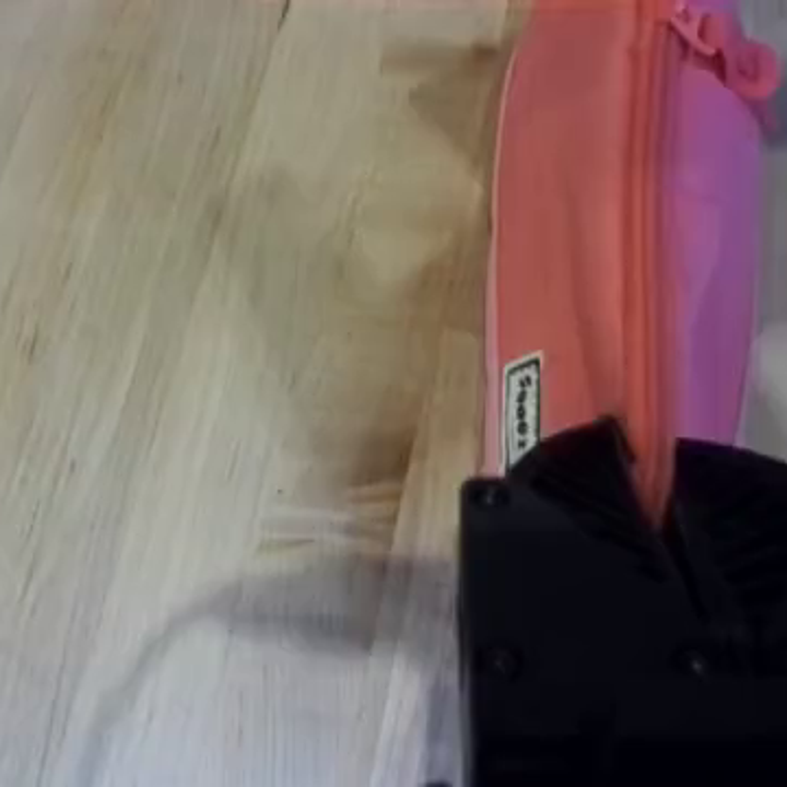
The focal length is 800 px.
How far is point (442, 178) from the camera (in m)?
0.310
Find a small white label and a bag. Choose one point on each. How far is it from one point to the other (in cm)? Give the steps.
Small white label: at (523, 370), depth: about 22.1 cm
Bag: at (639, 77), depth: about 20.9 cm
Difference across the image: about 8.2 cm
Depth difference = 22.1 - 20.9 = 1.2 cm
Total distance = sqrt(difference across the image^2 + depth difference^2) = sqrt(8.2^2 + 1.2^2) = 8.3 cm
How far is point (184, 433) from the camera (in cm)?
28.5
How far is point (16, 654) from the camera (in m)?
0.266
